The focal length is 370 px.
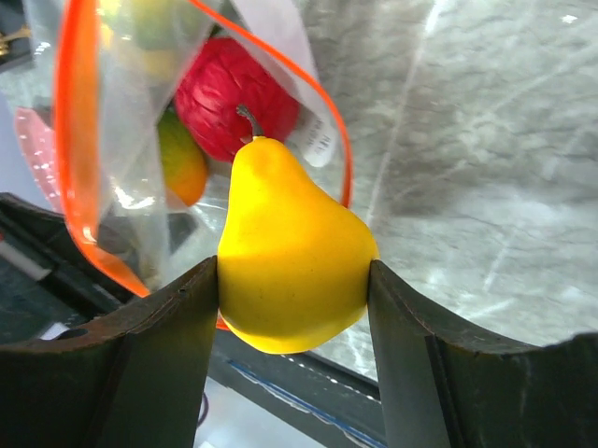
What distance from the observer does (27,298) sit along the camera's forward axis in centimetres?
20.4

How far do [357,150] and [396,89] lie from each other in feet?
0.140

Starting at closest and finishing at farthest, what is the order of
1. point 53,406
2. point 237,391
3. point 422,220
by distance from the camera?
point 53,406
point 422,220
point 237,391

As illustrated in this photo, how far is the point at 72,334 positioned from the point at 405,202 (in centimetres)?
17.4

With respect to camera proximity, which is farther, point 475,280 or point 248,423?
point 248,423

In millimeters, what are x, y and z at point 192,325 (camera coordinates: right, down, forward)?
(-35, 31, 111)

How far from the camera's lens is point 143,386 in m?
0.079

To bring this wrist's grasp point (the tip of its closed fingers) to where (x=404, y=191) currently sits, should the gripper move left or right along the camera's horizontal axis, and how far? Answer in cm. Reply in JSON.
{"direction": "right", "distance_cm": 6.1}

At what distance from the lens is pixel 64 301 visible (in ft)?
0.704

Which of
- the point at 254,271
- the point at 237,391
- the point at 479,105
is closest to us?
the point at 254,271

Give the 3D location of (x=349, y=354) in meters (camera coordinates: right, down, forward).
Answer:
(0.037, 0.111, 0.308)

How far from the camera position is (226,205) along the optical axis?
0.320 meters

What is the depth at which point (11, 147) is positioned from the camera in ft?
1.956

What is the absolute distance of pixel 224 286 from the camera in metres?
0.133

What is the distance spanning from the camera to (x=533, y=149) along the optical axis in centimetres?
15.9

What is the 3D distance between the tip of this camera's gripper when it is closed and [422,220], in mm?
95

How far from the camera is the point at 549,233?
17.0 cm

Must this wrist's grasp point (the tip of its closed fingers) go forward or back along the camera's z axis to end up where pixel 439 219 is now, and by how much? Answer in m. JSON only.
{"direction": "forward", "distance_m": 0.052}

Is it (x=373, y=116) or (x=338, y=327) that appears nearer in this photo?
(x=338, y=327)

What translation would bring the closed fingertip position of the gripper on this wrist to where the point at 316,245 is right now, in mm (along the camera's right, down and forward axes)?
(9, -10, -18)

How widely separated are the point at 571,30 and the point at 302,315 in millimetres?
144

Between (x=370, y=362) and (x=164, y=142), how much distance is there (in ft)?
0.762

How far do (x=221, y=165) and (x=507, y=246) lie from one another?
0.697 feet

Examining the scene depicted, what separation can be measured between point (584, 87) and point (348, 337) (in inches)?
8.97

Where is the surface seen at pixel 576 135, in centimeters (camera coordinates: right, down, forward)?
(10.9, -3.5, 14.7)

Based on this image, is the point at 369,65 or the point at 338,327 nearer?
the point at 338,327

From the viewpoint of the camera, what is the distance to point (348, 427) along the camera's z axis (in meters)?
0.355
